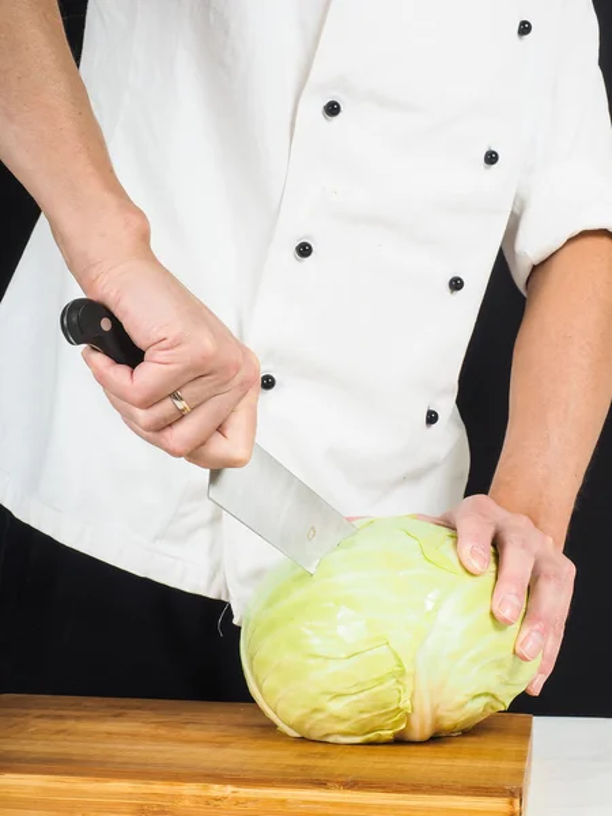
Let me know the depth of the green cabbage seen at (380, 641).
Options: 0.8 metres | 1.2 metres | 3.0 metres | 1.9 metres
Answer:
1.2 metres
distance camera the knife seen at (231, 486)
Options: 4.8 metres | 0.6 metres | 2.4 metres | 1.2 metres
Answer:
1.2 metres
How far does the camera sit from the point at (376, 671)?
Options: 2.1 metres | 0.7 metres | 1.2 metres
Answer:
1.2 metres
How far does the camera sit from the point at (249, 138)?
Options: 0.6 metres | 1.4 metres
Answer:
1.4 metres
Quick one: depth of the point at (167, 471)?
Options: 2.1 metres | 1.4 metres
Answer:
1.4 metres
Depth estimate for the point at (308, 506), please.
Options: 2.5 metres | 3.6 metres | 1.2 metres | 1.8 metres
Answer:
1.2 metres
Give me the direct distance from the green cabbage seen at (380, 641) to the point at (249, 138).
Options: 0.7 metres | 2.6 metres | 0.4 metres | 1.4 metres
Answer:
0.4 metres
Q: distance between the point at (308, 506) and the point at (167, 471)?
Options: 0.2 metres | 0.1 metres
Answer:
0.2 metres
